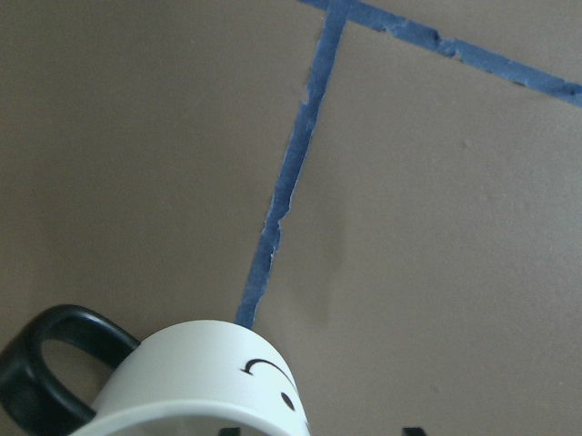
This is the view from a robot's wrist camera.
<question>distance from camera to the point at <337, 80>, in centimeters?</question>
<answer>Close to 19.9 centimeters.</answer>
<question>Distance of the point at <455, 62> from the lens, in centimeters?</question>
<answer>Somewhere near 20.5 centimeters.</answer>
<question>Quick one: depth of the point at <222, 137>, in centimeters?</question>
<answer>That's 19.5 centimeters.</answer>
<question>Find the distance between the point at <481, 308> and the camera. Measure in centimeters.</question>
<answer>22.0 centimeters.</answer>
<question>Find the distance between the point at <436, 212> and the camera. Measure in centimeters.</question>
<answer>Roughly 21.2 centimeters.</answer>
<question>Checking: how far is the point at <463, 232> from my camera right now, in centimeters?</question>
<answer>Somewhere near 21.5 centimeters.</answer>
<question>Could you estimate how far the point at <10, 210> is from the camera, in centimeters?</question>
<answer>Looks like 18.6 centimeters.</answer>
